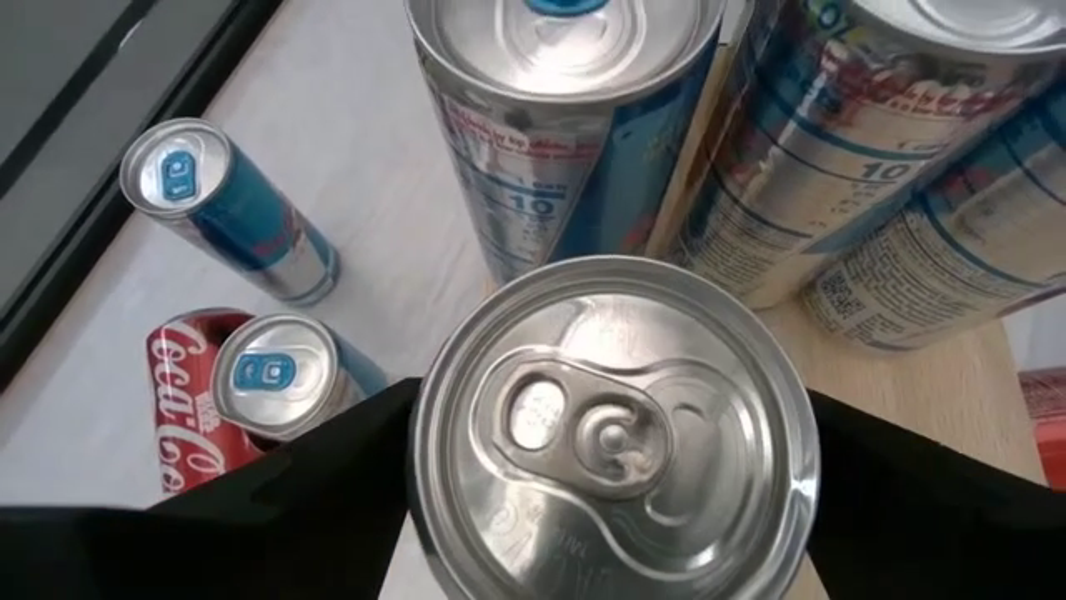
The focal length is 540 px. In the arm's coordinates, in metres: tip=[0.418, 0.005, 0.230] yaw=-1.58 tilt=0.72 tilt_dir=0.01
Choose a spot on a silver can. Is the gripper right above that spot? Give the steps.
Silver can: pixel (615, 437)
Where the gripper would land: (587, 399)
Offset right in the picture ≈ 0.000 m
Offset up in the picture ≈ -0.012 m
Picture right, in the arm's axes = (cos(yaw), sin(yaw)) = (cos(-1.58), sin(-1.58)) = (-0.009, -1.000)
Picture up, in the arm's axes = (-sin(yaw), cos(yaw)) = (1.000, -0.009)
Move = offset right · picture right + offset up · picture up = 0.000 · (-0.009, -1.000) + (-0.012) · (1.000, -0.009) = (-0.012, 0.000) m
New position = tip + move = (0.418, 0.005) + (-0.012, 0.000) = (0.406, 0.005) m
Length of the move = √((-0.012)² + 0.000²) = 0.012 m
Lined up (within 0.02 m)? 0.012 < 0.02, so yes
